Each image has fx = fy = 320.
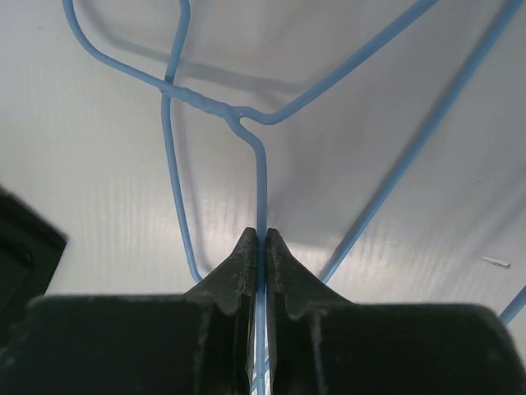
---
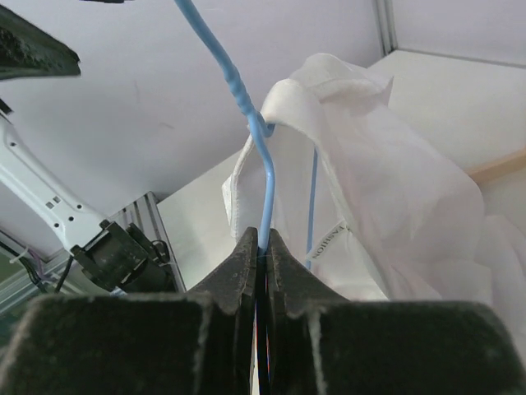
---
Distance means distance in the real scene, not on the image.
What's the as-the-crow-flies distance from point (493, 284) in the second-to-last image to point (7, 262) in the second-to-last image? 10.1 inches
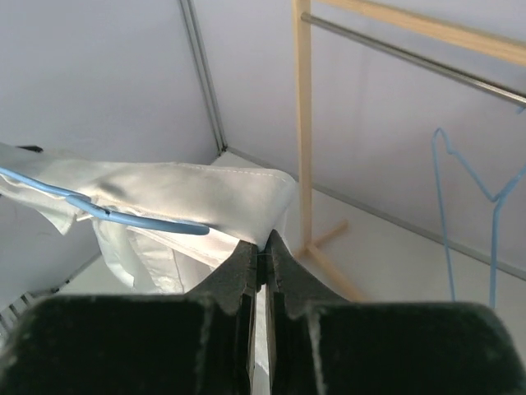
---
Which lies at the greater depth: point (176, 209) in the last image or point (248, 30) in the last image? point (248, 30) in the last image
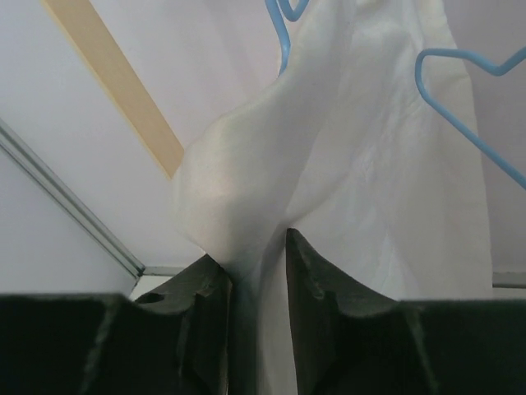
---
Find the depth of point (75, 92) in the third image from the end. 24.5 inches
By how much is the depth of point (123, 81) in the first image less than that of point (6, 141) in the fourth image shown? 17.8 inches
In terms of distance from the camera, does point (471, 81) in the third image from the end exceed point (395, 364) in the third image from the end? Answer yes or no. yes
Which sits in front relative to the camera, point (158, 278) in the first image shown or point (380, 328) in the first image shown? point (380, 328) in the first image shown
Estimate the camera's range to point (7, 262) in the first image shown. 7.2 inches
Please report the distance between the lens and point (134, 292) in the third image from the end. 18.6 inches
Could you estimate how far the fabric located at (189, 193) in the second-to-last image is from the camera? 6.0 inches
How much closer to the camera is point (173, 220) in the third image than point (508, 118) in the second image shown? 14.0 inches
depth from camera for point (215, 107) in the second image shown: 29.7 inches
